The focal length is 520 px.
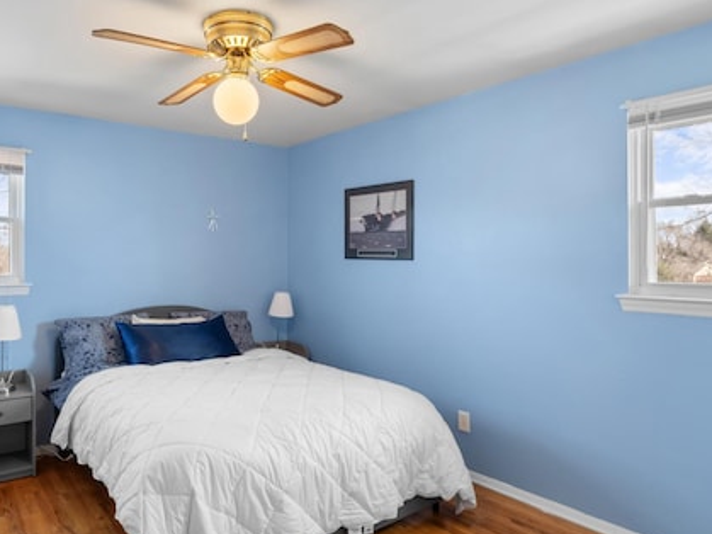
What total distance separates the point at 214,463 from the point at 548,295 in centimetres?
201

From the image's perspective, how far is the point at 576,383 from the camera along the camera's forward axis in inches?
115

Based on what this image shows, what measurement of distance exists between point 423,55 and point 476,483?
8.22 ft

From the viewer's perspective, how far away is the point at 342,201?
426cm

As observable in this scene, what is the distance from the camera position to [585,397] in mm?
2891

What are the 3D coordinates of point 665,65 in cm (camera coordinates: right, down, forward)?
(141, -93, 264)

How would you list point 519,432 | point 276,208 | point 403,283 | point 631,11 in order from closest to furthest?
point 631,11
point 519,432
point 403,283
point 276,208

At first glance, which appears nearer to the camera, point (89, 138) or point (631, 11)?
point (631, 11)

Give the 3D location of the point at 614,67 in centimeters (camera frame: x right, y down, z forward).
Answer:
(125, -99, 278)

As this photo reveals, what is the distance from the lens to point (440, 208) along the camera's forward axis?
3.55 metres

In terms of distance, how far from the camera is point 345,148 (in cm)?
423

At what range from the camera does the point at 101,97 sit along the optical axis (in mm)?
3133

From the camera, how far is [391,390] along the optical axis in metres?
2.90

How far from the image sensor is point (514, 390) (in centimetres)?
317

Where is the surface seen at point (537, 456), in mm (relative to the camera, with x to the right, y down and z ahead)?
(989, 1054, 3069)

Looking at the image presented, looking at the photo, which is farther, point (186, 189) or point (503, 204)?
point (186, 189)

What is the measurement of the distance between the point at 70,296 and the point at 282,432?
219 cm

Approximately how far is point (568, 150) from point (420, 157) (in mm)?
999

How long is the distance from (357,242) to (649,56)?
2.13 meters

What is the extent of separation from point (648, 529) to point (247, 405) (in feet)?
6.54

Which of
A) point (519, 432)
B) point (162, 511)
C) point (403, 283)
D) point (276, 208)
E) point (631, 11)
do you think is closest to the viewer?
point (162, 511)

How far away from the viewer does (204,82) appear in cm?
227

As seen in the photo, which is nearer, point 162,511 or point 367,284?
point 162,511
